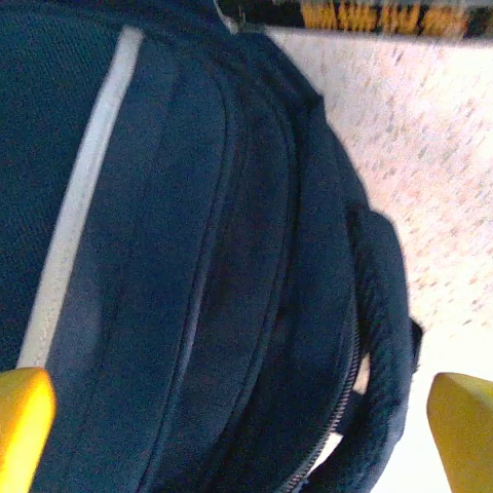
Question: Would the centre of the photo get closer to the backpack at <141, 221> if the backpack at <141, 221> were nudged slightly rightward?
(A) no
(B) yes
Answer: B

Question: Would the right arm have the shorter reach to the zipper at <330, 428>, if arms stood at the photo's left and right edges?
(A) no
(B) yes
Answer: B

